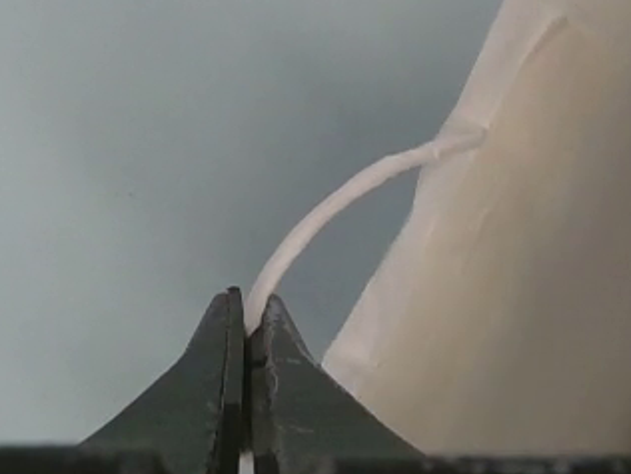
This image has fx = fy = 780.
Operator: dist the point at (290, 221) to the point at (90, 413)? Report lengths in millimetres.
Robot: about 147 millimetres
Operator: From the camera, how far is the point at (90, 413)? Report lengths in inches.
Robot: about 16.0 inches
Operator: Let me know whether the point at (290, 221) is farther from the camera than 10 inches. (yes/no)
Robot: yes
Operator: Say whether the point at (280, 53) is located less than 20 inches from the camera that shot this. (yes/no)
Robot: yes
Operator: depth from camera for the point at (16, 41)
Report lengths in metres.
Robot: about 0.418 metres
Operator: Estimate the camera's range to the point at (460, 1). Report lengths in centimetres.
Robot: about 39.4 centimetres
